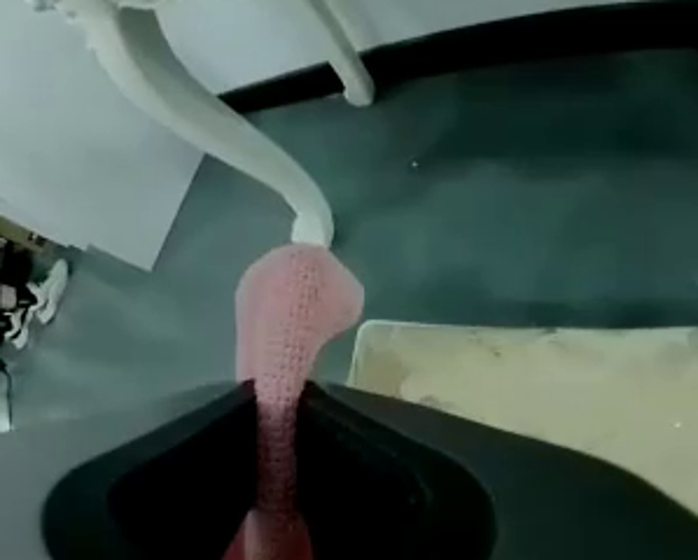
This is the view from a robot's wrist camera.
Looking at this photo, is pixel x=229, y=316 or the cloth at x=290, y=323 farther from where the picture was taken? pixel x=229, y=316
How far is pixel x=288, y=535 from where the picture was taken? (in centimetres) 11.0 cm
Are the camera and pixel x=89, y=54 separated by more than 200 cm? no
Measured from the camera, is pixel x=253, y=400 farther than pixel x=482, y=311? no
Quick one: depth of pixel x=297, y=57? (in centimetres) 74.8 cm
